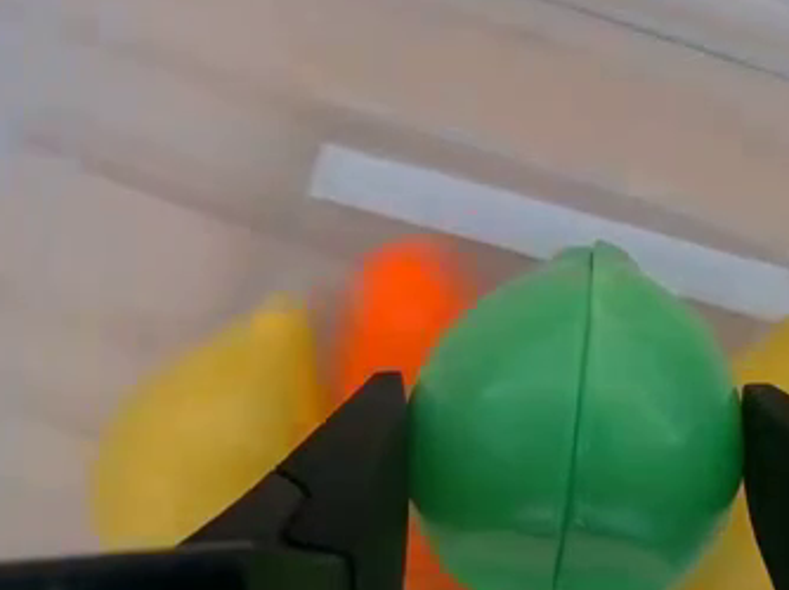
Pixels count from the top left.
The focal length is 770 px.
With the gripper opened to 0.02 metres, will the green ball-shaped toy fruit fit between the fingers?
Nope
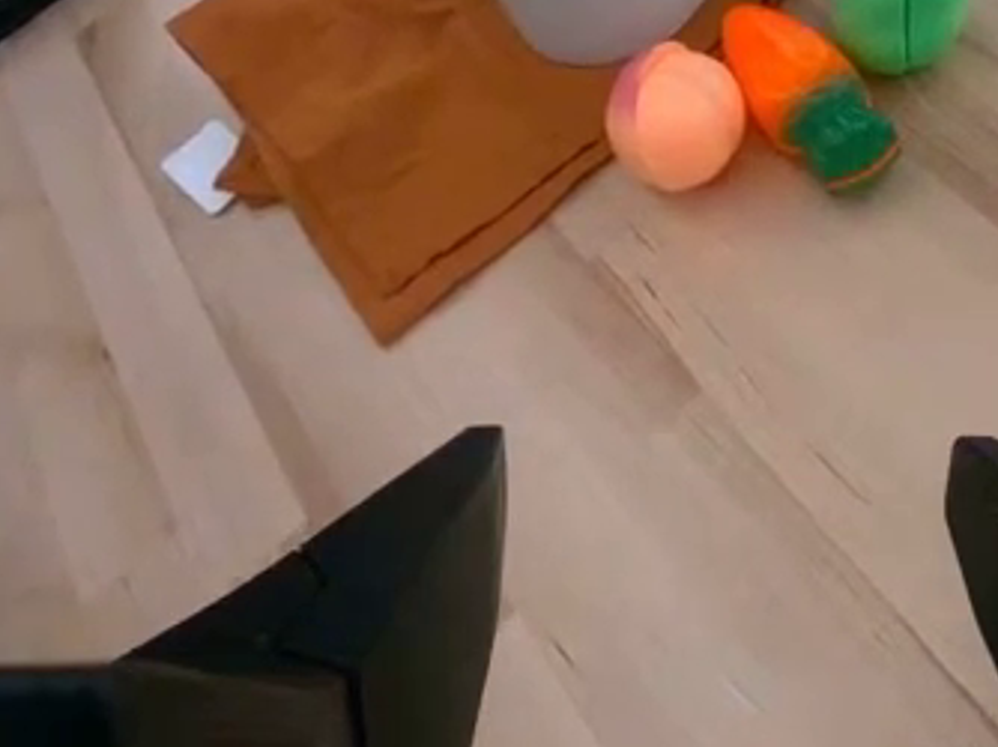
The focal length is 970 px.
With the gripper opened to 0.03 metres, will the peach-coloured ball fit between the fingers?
Nope
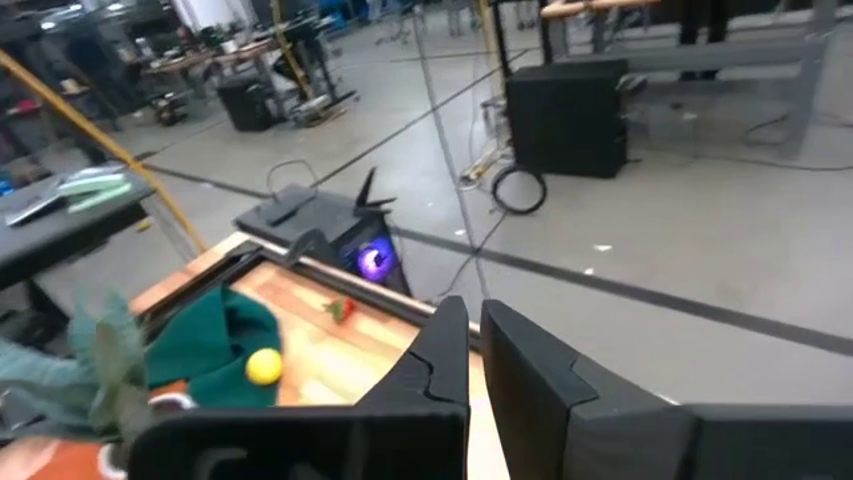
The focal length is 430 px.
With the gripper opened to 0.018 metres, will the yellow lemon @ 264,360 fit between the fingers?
Nope
